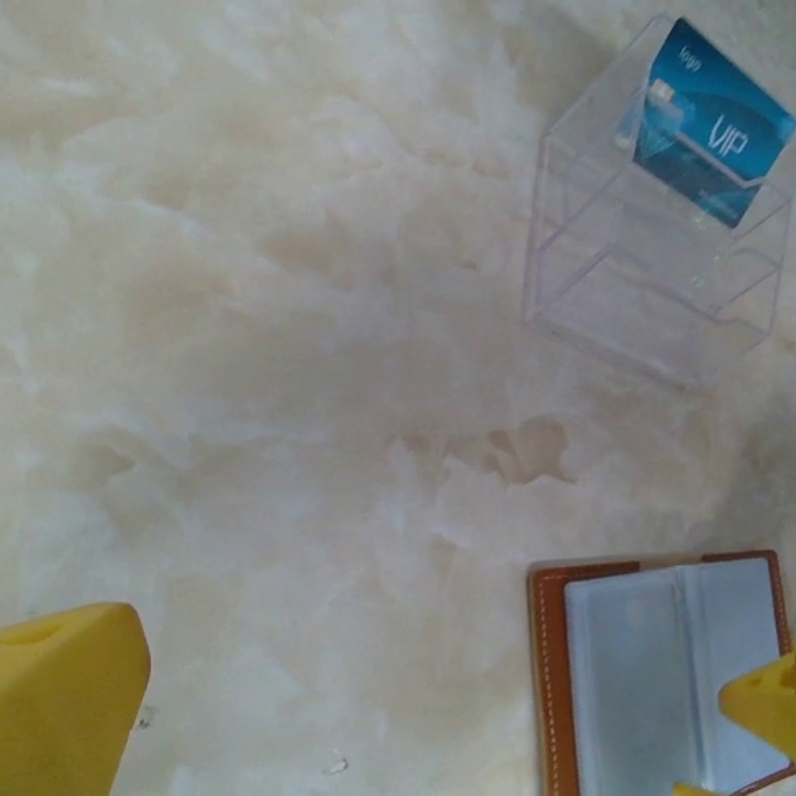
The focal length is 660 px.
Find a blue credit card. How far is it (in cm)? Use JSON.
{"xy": [702, 103], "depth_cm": 27.3}
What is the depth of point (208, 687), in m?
0.176
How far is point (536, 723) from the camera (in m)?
0.234
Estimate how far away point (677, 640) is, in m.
0.269
